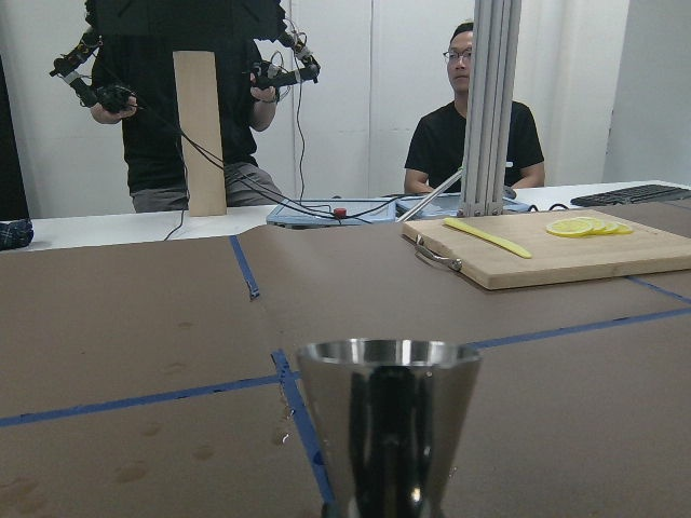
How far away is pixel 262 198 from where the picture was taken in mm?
1556

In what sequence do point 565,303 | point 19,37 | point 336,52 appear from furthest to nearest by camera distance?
point 336,52
point 19,37
point 565,303

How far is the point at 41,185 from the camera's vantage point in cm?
227.0

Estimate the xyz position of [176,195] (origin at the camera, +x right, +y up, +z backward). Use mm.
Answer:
(-519, 202, -1539)

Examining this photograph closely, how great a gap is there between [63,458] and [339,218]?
2.869 feet

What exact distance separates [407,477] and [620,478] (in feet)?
0.649

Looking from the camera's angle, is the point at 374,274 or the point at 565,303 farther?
the point at 374,274

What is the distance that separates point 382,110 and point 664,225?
6.877 ft

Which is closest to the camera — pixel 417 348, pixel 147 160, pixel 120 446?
pixel 417 348

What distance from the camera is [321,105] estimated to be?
102.38 inches

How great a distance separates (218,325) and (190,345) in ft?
0.130

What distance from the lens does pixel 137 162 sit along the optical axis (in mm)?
1586

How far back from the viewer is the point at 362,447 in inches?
5.07

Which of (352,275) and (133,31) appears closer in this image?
(352,275)

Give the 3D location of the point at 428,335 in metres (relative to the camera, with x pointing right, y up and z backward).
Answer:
(0.069, -0.062, -0.423)

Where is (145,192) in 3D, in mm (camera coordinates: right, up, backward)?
(-622, 214, -1554)

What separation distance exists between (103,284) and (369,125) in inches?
92.02

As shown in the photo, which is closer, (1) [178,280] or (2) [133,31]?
(1) [178,280]

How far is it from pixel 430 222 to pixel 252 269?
0.272m

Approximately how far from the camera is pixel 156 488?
25.9 cm

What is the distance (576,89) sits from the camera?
2.547 meters

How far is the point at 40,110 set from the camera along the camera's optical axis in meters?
2.187

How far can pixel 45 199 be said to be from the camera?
7.524 feet
